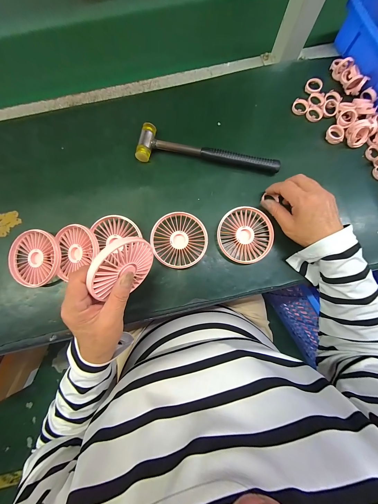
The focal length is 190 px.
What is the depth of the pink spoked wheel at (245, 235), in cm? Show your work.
Endpoints: (245, 206), (245, 264)
Physical span ~ 9.4 cm
Span in pixels = 264 - 206 = 58 px
Depth = focal length * physical span / span in pixels = 190 * 9.4 / 58 = 30.8 cm
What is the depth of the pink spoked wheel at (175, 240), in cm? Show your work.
Endpoints: (150, 240), (208, 240)
Physical span ~ 9.4 cm
Span in pixels = 208 - 150 = 58 px
Depth = focal length * physical span / span in pixels = 190 * 9.4 / 58 = 30.8 cm
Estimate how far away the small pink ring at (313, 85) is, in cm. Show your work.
Endpoints: (304, 85), (322, 85)
Physical span ~ 3.3 cm
Span in pixels = 322 - 304 = 18 px
Depth = focal length * physical span / span in pixels = 190 * 3.3 / 18 = 34.8 cm
